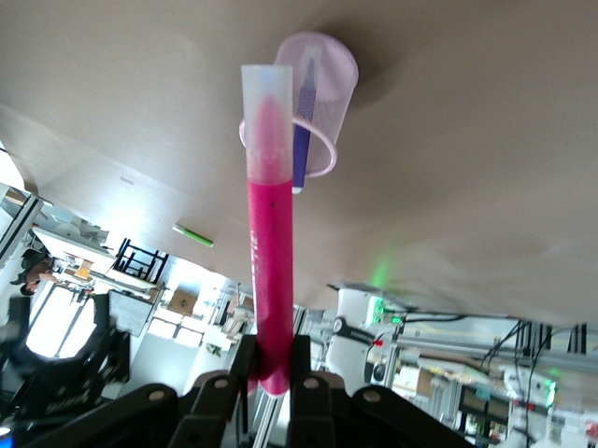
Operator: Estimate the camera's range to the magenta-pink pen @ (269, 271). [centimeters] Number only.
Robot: 12.7
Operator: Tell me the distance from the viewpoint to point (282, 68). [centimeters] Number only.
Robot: 10.4
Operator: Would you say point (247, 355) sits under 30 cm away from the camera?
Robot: yes
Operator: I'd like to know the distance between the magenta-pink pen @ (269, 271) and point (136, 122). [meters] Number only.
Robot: 0.531
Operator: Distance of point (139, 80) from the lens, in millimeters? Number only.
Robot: 461
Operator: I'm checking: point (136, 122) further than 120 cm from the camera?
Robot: no
